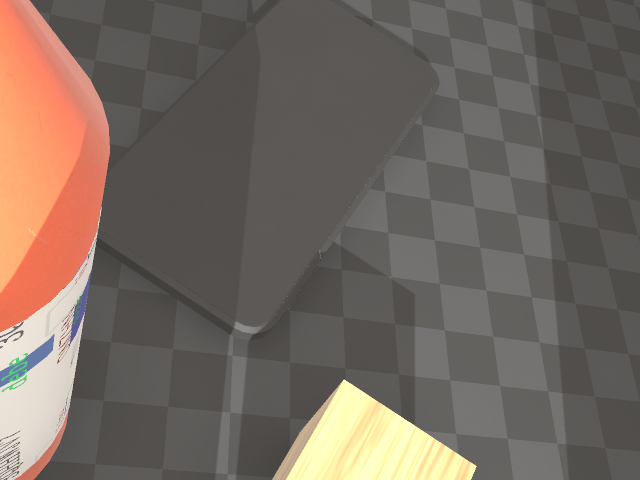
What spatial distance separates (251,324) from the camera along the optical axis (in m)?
0.26

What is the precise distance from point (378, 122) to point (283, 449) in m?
0.14

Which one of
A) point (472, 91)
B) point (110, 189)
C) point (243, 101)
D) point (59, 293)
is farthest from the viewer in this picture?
point (472, 91)

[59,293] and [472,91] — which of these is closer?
[59,293]

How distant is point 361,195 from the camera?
0.30 meters

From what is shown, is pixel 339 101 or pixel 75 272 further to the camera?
pixel 339 101

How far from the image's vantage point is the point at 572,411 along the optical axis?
0.959ft

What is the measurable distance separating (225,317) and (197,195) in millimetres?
46

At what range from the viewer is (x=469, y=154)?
0.34 meters

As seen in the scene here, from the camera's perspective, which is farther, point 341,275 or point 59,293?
point 341,275

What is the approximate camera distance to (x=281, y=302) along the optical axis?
10.64 inches

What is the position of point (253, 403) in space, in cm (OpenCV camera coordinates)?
(-2.1, 5.1, 25.8)

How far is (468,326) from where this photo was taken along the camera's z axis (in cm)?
29.8

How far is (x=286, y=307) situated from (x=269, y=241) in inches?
0.96

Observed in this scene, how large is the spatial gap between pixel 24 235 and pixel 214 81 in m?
0.20

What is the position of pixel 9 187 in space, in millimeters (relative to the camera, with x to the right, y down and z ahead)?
(-44, -7, 119)

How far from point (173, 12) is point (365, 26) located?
0.08 metres

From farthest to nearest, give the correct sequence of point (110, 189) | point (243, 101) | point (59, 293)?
point (243, 101)
point (110, 189)
point (59, 293)

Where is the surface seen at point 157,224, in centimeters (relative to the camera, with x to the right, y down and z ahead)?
(-5.3, -0.5, 27.2)

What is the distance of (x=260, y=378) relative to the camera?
0.26m

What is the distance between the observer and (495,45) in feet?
1.27

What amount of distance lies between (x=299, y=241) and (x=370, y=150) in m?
0.05

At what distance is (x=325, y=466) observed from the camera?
20.9 centimetres
